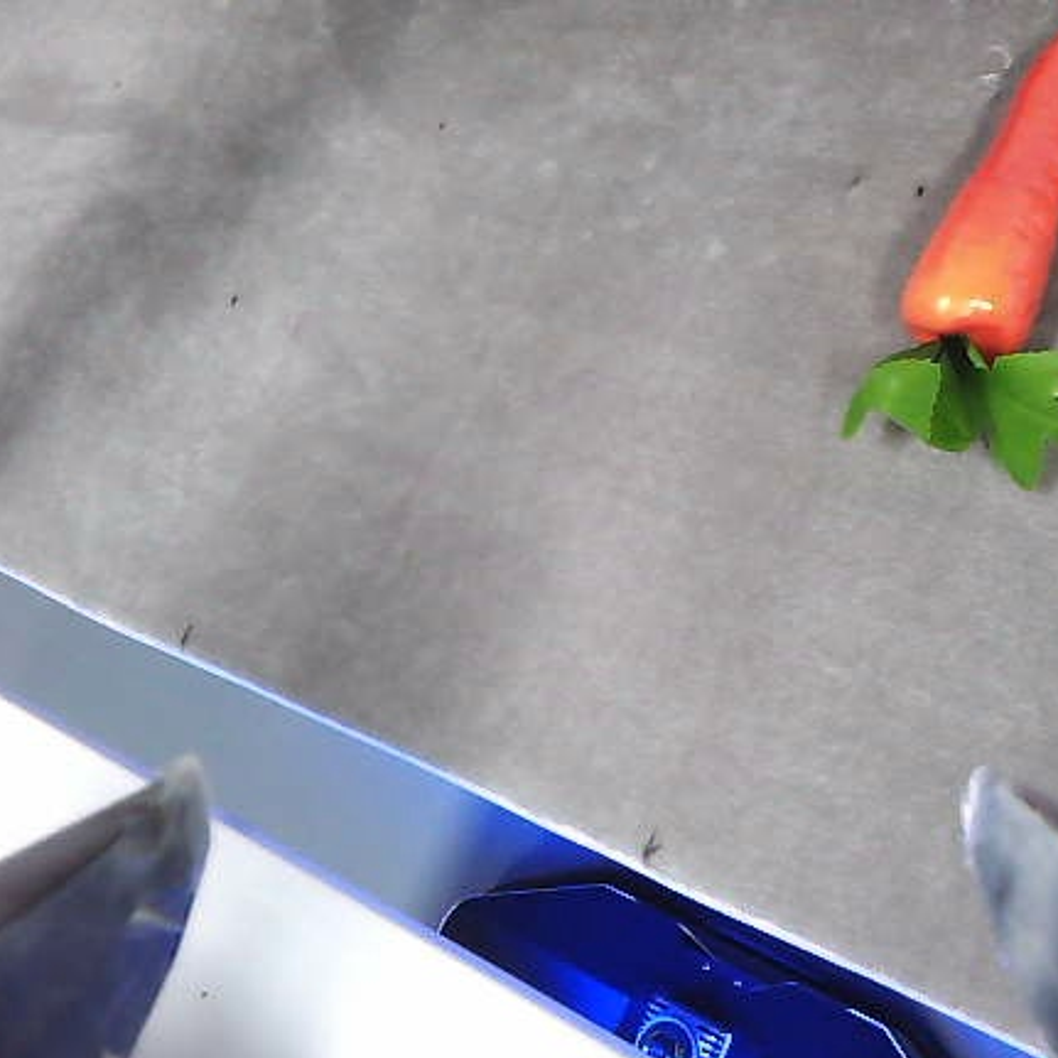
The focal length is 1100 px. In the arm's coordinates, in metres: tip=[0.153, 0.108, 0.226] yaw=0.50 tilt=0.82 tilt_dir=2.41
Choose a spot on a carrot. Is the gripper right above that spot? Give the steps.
Carrot: pixel (1002, 236)
Going straight down, the gripper lands at: (841, 946)
Gap right in the image ≈ 0.071 m
Gap up in the image ≈ 0.204 m
Image right, in the arm's axes = (cos(yaw), sin(yaw)) = (cos(0.50), sin(0.50)) = (0.878, 0.479)
Image up, in the arm's axes = (-sin(yaw), cos(yaw)) = (-0.479, 0.878)
Move = gap right × image right + gap up × image up = 0.071 × (0.878, 0.479) + 0.204 × (-0.479, 0.878) = (-0.035, 0.213) m
Goal = tip + move = (0.153, 0.108) + (-0.035, 0.213) = (0.118, 0.321) m
Length of the move = √((-0.035)² + 0.213²) = 0.216 m
Lined up (within 0.02 m)? 0.216 ≥ 0.02, so no
